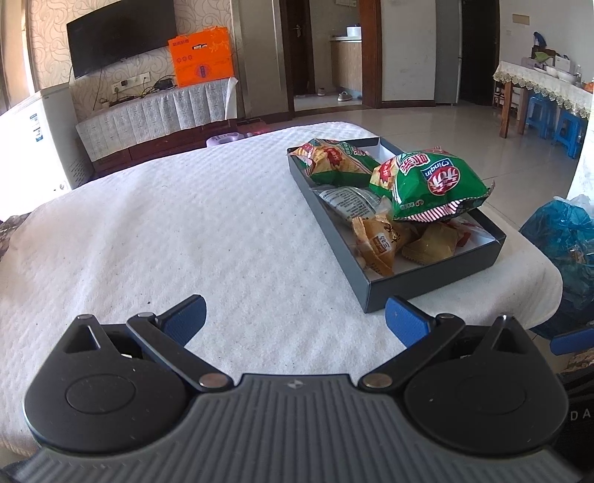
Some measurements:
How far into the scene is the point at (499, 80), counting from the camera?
I'd say 165.0 centimeters.
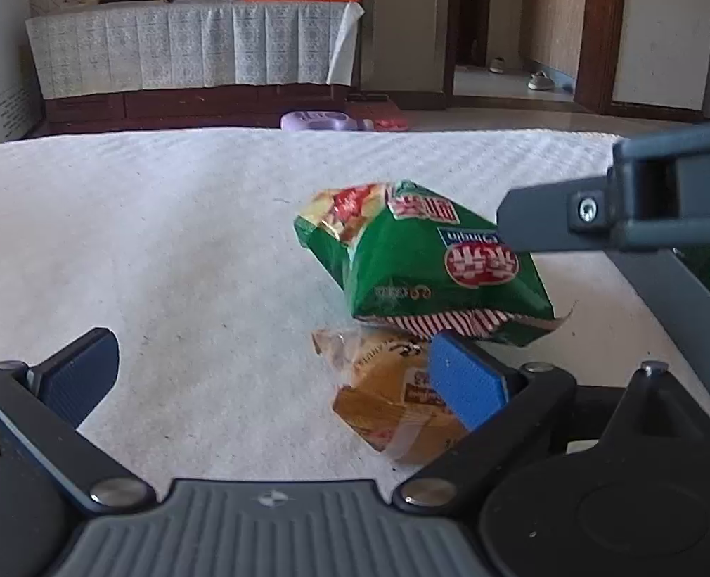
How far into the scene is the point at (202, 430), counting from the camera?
I'd say 20.5 centimeters.
